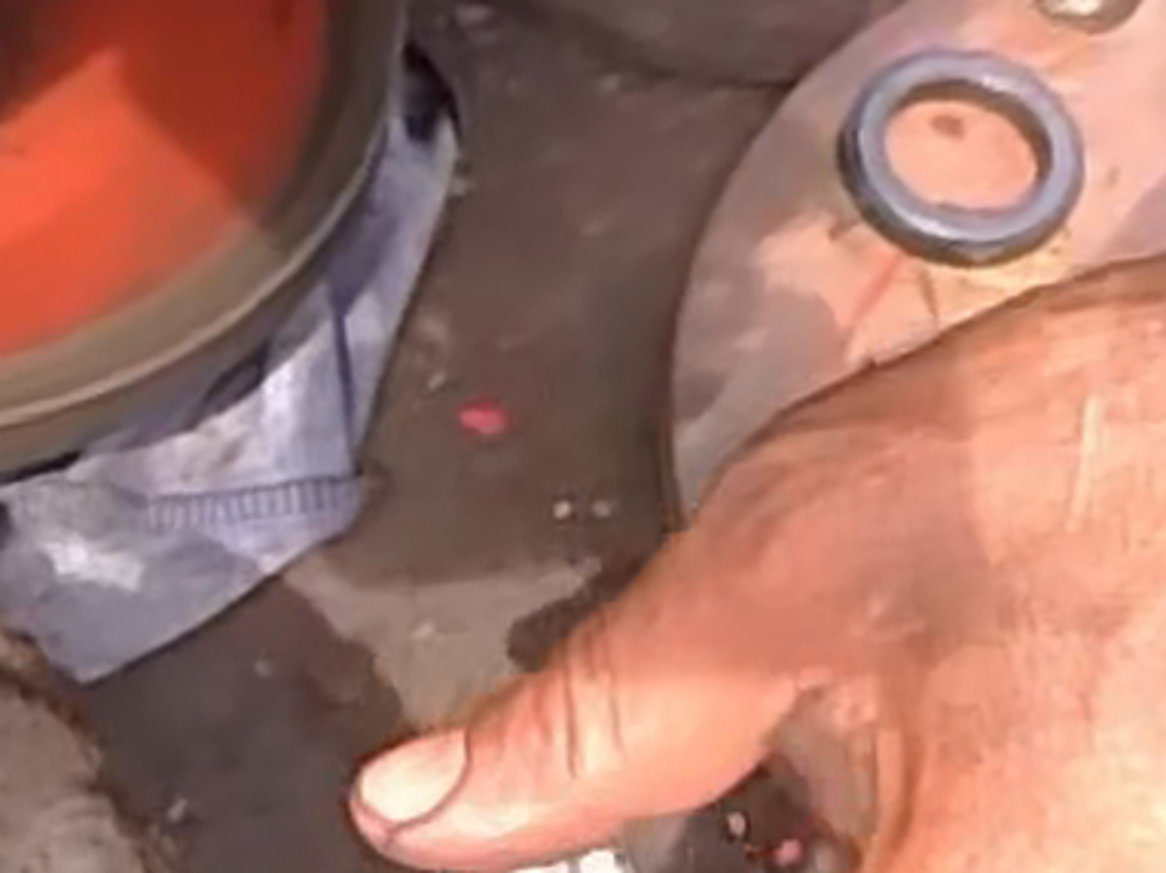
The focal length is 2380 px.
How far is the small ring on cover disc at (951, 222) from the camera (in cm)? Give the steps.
Edge pixels: (835, 159), (1085, 159)
True size ≈ 4.7 cm
Apparent size = 1085 - 835 = 250 px
Depth = focal length · true size / apparent size = 2380 · 4.7 / 250 = 44.7 cm
